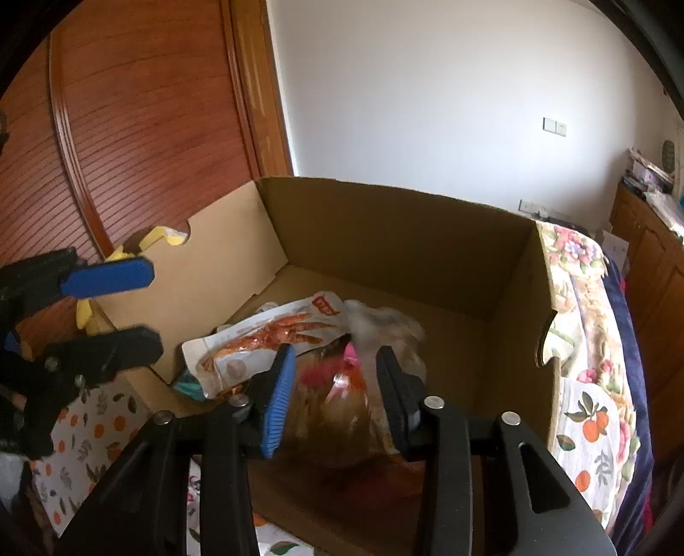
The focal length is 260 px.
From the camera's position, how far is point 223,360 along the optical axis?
0.691ft

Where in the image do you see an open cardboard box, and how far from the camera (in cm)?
(385, 240), 25.0 cm

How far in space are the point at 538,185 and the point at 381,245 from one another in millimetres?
1738

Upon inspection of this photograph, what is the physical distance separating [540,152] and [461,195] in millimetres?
668

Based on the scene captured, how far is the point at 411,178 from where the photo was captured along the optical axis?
170.7 centimetres

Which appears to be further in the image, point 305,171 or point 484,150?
point 305,171

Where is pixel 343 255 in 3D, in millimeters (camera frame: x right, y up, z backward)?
(10, 31, -292)

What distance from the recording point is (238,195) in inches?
10.76

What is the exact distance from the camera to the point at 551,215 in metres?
1.314

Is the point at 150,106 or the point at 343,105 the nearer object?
the point at 150,106

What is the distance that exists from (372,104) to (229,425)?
1.895m

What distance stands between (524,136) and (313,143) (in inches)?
60.97

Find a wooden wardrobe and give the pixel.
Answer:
[128,128]

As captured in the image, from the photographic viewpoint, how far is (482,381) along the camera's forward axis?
186 millimetres

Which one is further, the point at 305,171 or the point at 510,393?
the point at 305,171

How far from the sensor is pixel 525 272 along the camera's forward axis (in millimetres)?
157

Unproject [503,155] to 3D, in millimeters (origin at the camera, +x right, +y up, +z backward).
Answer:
(1072, 814, -1275)

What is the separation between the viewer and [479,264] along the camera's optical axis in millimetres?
207

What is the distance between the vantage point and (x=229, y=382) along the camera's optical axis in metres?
0.203
